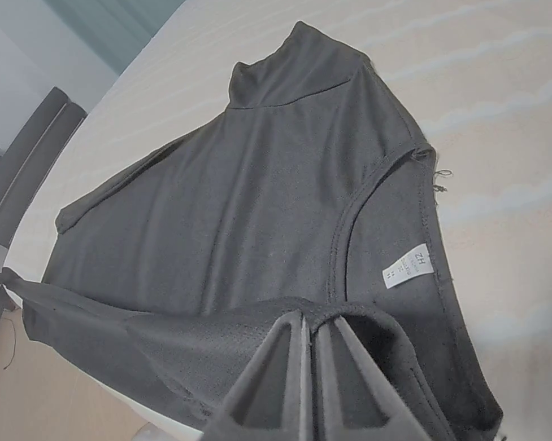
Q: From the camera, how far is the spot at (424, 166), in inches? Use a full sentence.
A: The distance between the lens and the spot at (424, 166) is 7.5 in.
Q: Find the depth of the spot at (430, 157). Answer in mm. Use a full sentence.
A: From the viewpoint of this photo, the spot at (430, 157) is 190 mm away.
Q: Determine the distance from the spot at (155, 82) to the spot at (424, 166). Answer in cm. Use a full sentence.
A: Measured point to point, the spot at (155, 82) and the spot at (424, 166) are 66.3 cm apart.
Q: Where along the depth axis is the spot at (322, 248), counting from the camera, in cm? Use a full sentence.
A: The camera sees the spot at (322, 248) at a depth of 21.0 cm.
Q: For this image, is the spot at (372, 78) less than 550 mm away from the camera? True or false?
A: true
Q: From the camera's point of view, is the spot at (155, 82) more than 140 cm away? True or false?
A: false
